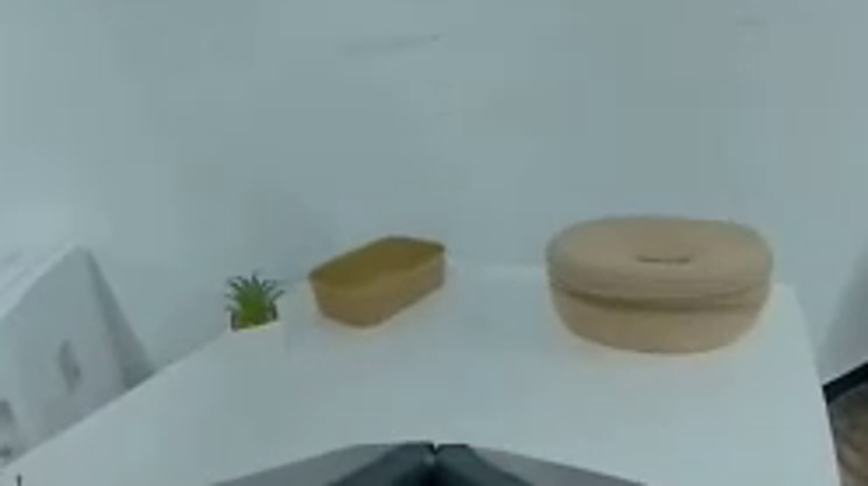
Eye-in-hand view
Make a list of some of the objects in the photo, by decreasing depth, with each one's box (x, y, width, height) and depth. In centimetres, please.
- yellow rectangular basket: [308, 238, 136, 91]; 68.0 cm
- small green potted plant: [224, 273, 60, 59]; 52.4 cm
- beige round basket: [546, 217, 228, 136]; 46.7 cm

